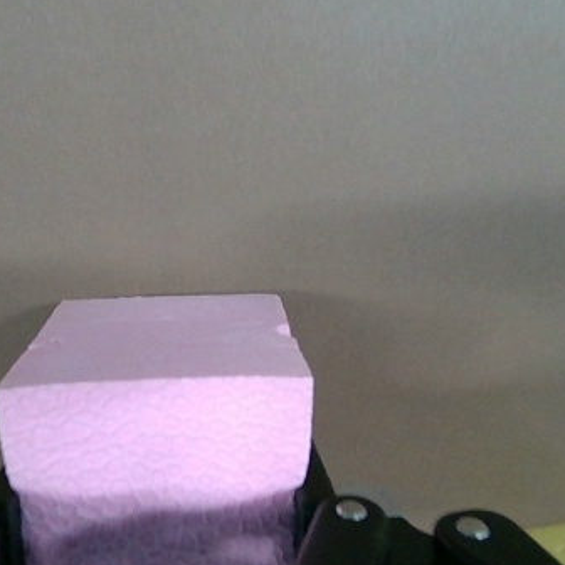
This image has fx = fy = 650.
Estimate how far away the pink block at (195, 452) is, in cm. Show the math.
True size ≈ 5.6 cm
Edge pixels: (2, 452), (308, 452)
Size in the image = 308 - 2 = 306 px
Depth = focal length * true size / size in the image = 650 * 5.6 / 306 = 11.9 cm
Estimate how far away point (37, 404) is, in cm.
11.4
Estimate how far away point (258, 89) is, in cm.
18.7
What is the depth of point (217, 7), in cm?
18.4
